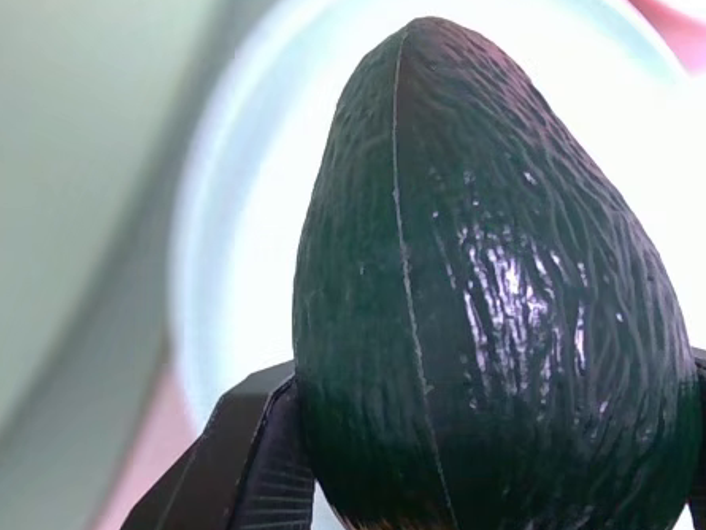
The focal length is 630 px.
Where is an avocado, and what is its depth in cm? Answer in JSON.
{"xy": [495, 368], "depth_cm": 6.4}
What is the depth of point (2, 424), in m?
0.12
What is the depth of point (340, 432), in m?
0.07
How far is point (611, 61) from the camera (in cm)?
20.0
